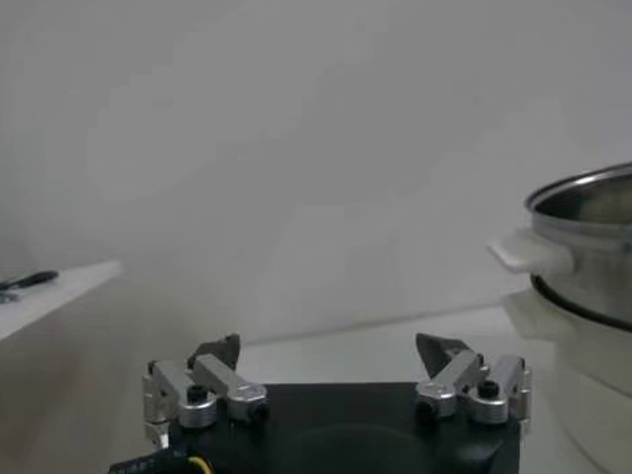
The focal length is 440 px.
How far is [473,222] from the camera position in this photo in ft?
2.275

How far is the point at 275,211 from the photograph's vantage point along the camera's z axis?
2.359 feet

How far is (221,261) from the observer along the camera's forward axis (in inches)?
29.47

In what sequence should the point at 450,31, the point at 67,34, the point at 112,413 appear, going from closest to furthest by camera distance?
1. the point at 450,31
2. the point at 67,34
3. the point at 112,413

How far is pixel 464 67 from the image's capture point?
2.097ft

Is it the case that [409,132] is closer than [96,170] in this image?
Yes

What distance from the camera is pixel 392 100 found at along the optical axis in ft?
2.166

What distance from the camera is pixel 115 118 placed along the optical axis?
70.7 cm

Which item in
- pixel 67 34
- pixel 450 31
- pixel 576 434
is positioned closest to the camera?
pixel 576 434

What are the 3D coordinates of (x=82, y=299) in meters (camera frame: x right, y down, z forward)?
(-0.429, 0.115, 0.791)

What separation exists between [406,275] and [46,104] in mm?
660

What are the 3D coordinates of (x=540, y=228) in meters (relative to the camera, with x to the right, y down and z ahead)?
(0.184, -0.007, 0.362)

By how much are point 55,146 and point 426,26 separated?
625mm

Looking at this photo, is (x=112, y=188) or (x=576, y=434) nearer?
(x=576, y=434)

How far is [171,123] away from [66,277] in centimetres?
28.3

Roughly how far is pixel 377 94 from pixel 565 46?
0.268 meters

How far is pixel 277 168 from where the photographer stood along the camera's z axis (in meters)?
0.702

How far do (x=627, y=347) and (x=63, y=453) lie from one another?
994 mm

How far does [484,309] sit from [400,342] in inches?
6.18

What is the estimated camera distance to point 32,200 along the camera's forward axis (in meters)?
0.755

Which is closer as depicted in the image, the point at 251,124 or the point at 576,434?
the point at 576,434

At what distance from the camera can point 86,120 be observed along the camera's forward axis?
2.338 ft

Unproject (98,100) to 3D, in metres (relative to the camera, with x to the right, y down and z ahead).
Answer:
(-0.354, -0.221, 0.703)
